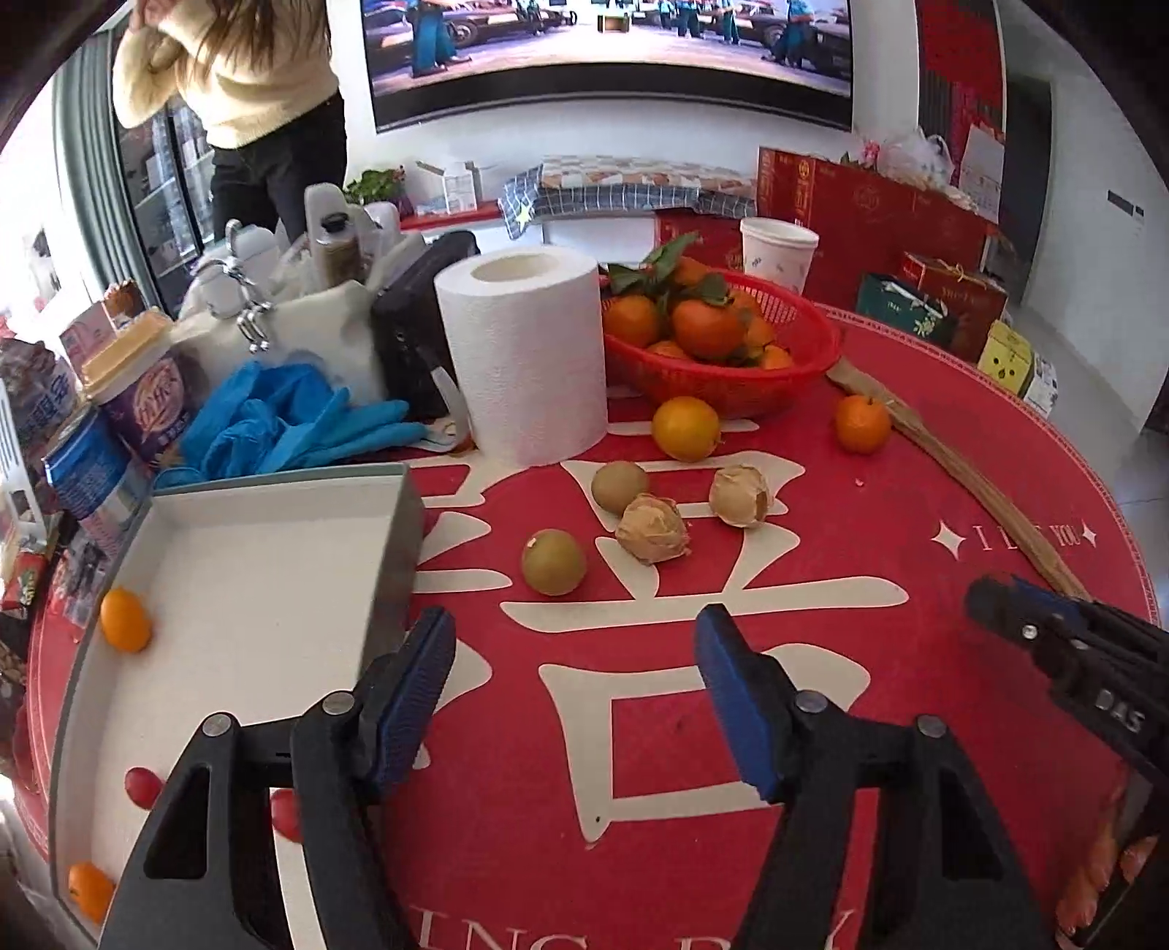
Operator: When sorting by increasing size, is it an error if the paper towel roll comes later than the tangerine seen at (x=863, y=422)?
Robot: no
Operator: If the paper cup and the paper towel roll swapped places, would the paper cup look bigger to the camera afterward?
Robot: yes
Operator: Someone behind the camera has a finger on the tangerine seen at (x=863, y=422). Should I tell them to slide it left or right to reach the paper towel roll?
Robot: left
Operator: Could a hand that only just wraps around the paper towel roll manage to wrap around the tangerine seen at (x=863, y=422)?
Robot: yes
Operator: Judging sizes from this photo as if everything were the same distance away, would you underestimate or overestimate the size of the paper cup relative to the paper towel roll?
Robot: underestimate
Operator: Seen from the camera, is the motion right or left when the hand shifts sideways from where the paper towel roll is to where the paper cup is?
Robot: right
